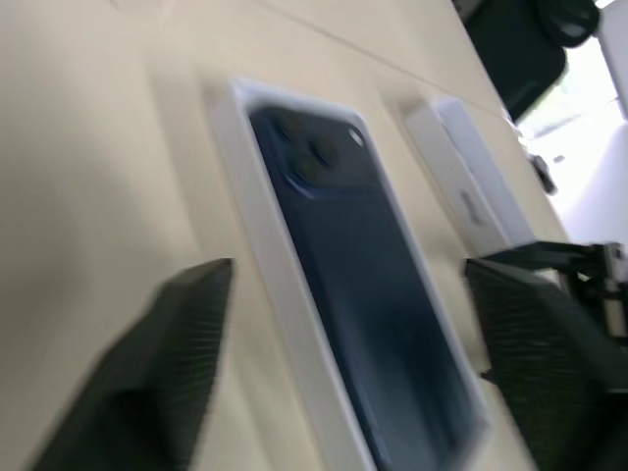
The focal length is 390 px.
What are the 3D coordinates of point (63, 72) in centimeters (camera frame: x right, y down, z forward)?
(-8.6, -5.7, 13.1)

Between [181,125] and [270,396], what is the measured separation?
4.44 inches

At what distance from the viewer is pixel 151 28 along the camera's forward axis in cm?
16.9

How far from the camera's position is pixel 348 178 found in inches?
7.49

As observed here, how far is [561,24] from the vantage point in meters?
0.989

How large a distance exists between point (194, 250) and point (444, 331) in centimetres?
13.4

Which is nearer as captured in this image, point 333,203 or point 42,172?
point 42,172

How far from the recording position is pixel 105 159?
0.423 ft

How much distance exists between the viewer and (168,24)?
0.581 feet

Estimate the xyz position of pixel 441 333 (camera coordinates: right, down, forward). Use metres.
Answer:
(0.064, 0.049, 0.198)

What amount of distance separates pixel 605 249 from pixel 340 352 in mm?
169

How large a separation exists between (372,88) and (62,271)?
28.0 centimetres

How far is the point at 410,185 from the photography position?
30.1cm

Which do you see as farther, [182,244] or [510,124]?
[510,124]

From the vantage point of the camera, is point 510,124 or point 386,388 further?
point 510,124

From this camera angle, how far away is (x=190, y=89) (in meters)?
0.171

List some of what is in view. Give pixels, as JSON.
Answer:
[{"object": "phone", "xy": [377, 293]}]

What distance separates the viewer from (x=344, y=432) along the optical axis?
131 millimetres
